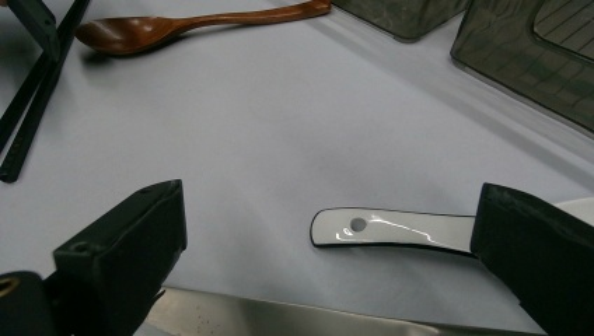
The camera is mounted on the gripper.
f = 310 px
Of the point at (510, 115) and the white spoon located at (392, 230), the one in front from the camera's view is the white spoon located at (392, 230).
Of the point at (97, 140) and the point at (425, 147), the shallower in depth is the point at (425, 147).
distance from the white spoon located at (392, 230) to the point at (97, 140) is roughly 0.17 metres
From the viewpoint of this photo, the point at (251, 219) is 0.14 metres away.
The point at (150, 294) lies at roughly 0.07 metres from the camera.
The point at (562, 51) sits 0.14 metres from the camera.
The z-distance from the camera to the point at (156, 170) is 0.16 metres.
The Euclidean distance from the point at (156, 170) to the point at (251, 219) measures 0.06 metres.
